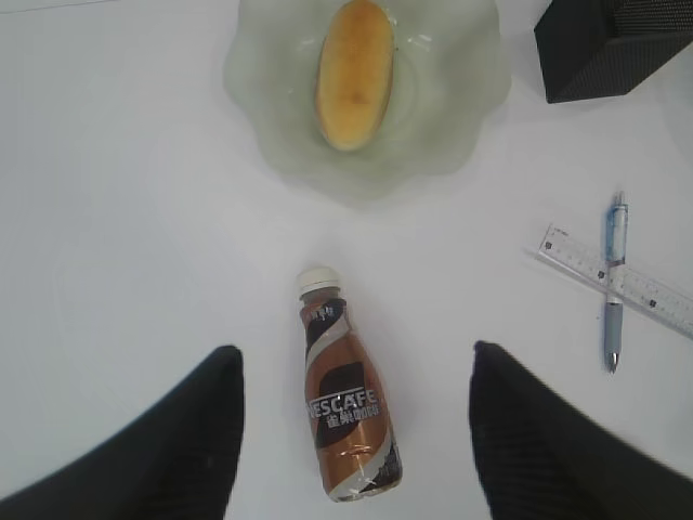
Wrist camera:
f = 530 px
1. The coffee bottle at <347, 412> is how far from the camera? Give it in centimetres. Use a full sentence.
Measured from the camera, the coffee bottle at <347, 412> is 36.9 centimetres away.
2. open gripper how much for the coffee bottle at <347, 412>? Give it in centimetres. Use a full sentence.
The coffee bottle at <347, 412> is roughly 5.5 centimetres across.
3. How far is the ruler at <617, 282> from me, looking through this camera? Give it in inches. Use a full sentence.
The distance between the lens and the ruler at <617, 282> is 17.2 inches.
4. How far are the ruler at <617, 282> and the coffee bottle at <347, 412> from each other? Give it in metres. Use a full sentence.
The segment joining the ruler at <617, 282> and the coffee bottle at <347, 412> has a length of 0.246 metres.
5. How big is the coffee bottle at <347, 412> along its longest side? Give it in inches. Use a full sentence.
Taking its longest dimension, the coffee bottle at <347, 412> measures about 6.4 inches.
